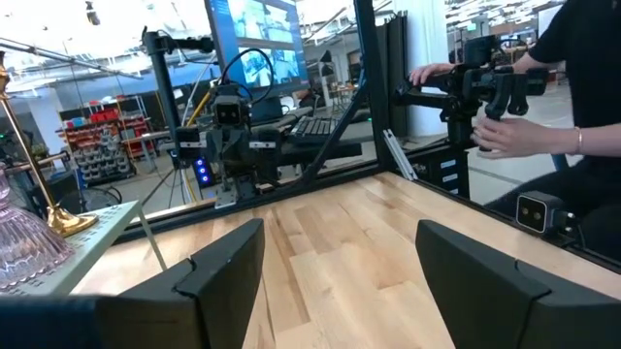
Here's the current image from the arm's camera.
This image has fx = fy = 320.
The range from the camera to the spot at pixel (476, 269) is 7.3 cm.
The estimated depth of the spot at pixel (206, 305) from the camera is 6.2 cm.
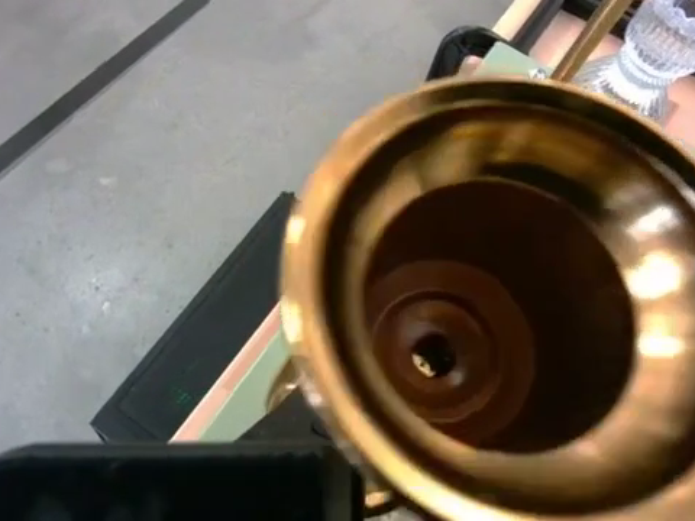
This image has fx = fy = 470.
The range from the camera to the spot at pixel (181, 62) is 147.1 cm.
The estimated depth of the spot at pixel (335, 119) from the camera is 142.6 cm.
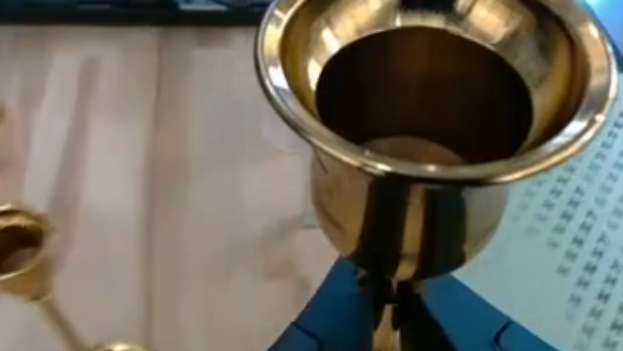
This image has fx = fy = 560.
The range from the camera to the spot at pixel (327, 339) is 7.0 cm.
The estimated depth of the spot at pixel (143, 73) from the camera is 54.8 cm.
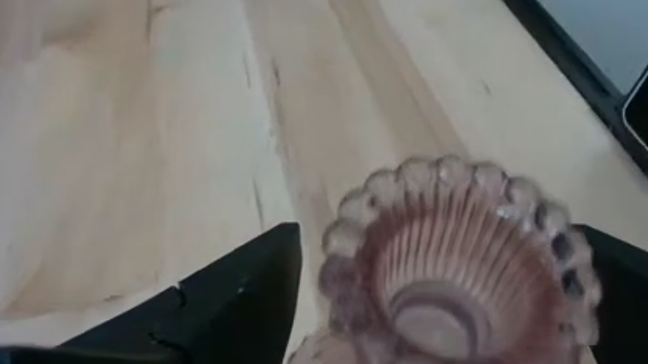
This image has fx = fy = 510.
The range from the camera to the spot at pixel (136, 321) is 6.9 cm.
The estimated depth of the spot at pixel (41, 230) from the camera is 19.6 cm.
